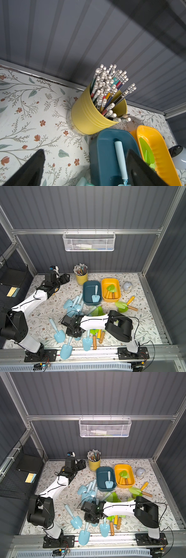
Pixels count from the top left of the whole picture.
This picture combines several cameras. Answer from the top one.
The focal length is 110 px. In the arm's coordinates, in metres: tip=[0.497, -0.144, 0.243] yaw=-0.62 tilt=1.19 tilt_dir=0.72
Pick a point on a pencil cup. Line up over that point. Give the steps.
Pencil cup: at (87, 114)
Where the gripper would land: (38, 171)
Error right in the picture ≈ 0.061 m
Error up in the picture ≈ 0.097 m
Picture right, in the arm's axes = (cos(yaw), sin(yaw)) = (cos(-0.62), sin(-0.62)) = (0.814, -0.581)
Picture up, in the arm's axes = (-sin(yaw), cos(yaw)) = (0.581, 0.814)
Move = error right × picture right + error up × picture up = 0.061 × (0.814, -0.581) + 0.097 × (0.581, 0.814) = (0.106, 0.044) m
Target = tip + move = (0.497, -0.144) + (0.106, 0.044) = (0.603, -0.100) m
Distance to move = √(0.106² + 0.044²) = 0.115 m
Lined up before the move (within 0.02 m)? 0.115 ≥ 0.02, so no
